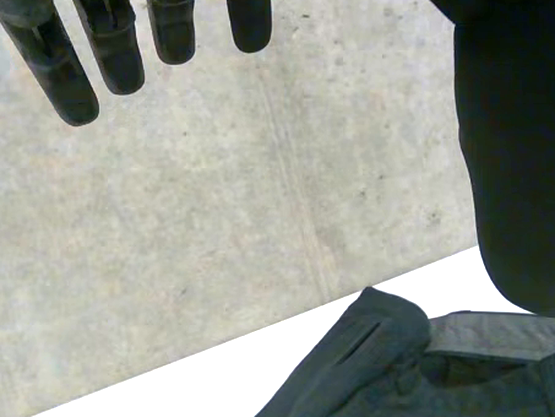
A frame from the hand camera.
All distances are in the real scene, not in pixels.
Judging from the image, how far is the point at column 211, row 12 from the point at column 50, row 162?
Looks like 294 mm.
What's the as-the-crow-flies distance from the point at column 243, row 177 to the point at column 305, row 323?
I get 240 mm.
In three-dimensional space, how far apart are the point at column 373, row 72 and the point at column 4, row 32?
It comes to 502 mm.
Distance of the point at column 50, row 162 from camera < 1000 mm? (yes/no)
Yes.
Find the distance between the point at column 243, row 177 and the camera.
About 705 mm.
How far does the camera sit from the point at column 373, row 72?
Depth: 733 mm.
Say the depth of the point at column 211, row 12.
About 657 mm from the camera.
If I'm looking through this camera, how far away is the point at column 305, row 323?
728 mm, roughly.
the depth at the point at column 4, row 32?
595 mm or so.
